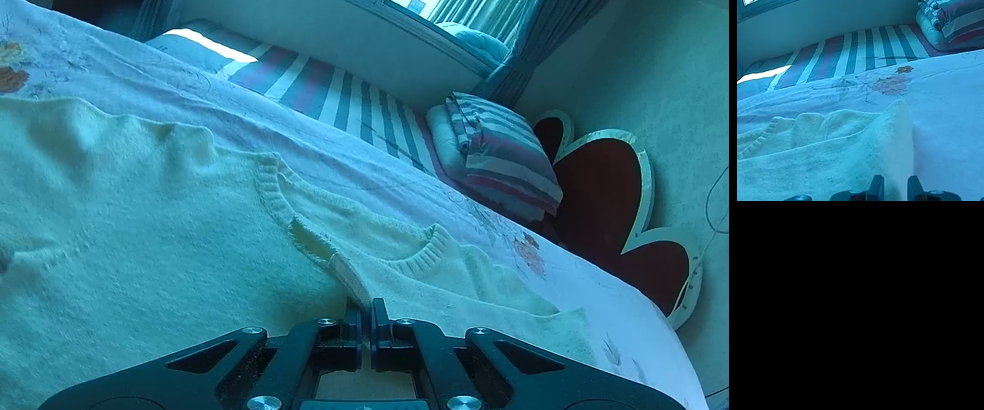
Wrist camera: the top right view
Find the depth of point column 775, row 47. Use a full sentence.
Point column 775, row 47 sits 1.92 meters from the camera.

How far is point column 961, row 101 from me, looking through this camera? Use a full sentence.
From the viewpoint of this photo, point column 961, row 101 is 0.29 meters away.

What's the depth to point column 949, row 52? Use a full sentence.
The camera is separated from point column 949, row 52 by 1.18 meters.

